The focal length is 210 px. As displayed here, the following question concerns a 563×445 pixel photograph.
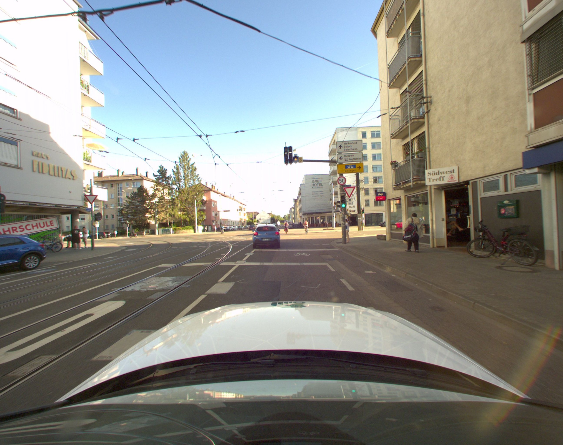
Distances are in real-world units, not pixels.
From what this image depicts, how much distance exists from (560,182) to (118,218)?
72.8m

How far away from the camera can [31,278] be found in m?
6.83

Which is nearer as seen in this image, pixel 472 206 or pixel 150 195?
pixel 472 206

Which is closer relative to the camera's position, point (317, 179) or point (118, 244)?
point (118, 244)

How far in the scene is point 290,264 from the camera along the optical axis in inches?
316

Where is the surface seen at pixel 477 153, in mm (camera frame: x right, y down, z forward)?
(6414, -2229, 7036)

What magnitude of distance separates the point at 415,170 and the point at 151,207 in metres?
56.8

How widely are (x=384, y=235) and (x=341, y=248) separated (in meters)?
3.88

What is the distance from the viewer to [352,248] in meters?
10.8

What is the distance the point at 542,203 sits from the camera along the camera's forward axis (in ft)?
17.4

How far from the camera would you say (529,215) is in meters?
5.67

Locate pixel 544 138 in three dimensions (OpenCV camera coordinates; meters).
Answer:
(5.80, -1.84, 4.72)

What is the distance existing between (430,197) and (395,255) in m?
3.46

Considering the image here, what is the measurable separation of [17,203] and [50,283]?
1035cm

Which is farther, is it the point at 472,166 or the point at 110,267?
the point at 110,267

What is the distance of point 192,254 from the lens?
36.0ft

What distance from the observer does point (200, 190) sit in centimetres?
5231

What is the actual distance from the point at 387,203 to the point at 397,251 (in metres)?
5.37

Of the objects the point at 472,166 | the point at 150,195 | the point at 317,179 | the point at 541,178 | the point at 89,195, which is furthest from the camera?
the point at 317,179

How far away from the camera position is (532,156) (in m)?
5.07

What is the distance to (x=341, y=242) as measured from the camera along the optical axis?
14561mm

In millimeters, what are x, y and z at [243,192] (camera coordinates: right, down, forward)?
(-11991, -8074, 59959)

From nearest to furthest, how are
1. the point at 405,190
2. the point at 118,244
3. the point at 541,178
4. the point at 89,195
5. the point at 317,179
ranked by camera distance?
the point at 541,178
the point at 405,190
the point at 89,195
the point at 118,244
the point at 317,179
